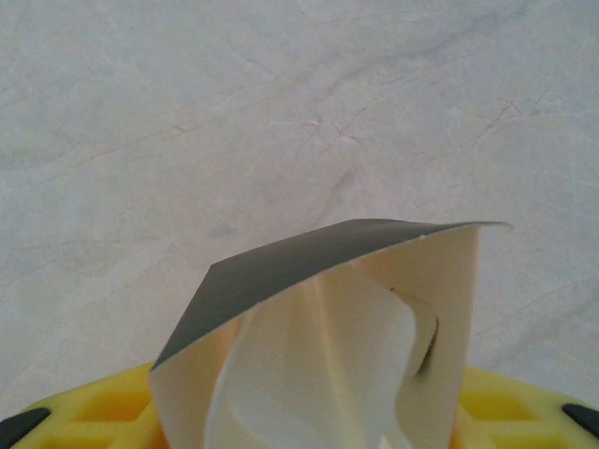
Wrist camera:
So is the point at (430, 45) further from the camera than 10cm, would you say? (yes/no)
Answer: Yes
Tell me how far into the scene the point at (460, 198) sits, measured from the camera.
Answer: 20.5cm
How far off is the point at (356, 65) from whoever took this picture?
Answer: 21.3cm
